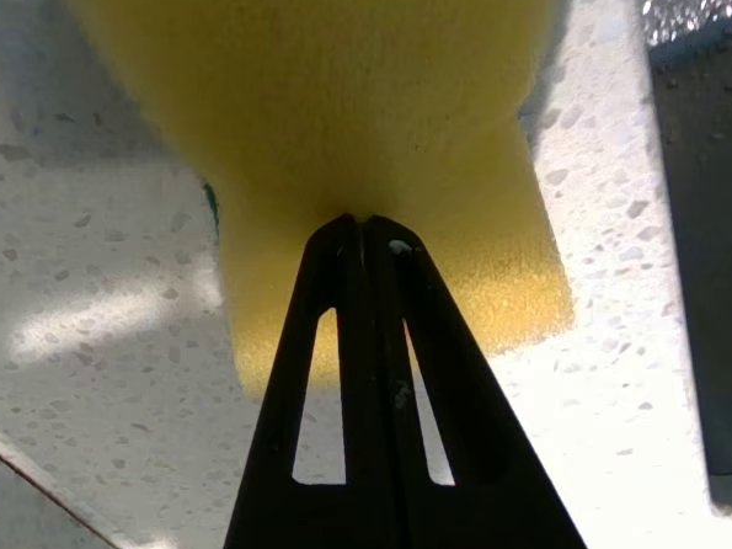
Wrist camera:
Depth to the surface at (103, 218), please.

13.8 centimeters from the camera.

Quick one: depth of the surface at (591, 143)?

Roughly 14.1 centimeters from the viewpoint.

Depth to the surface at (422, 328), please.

11.2 centimeters or so.

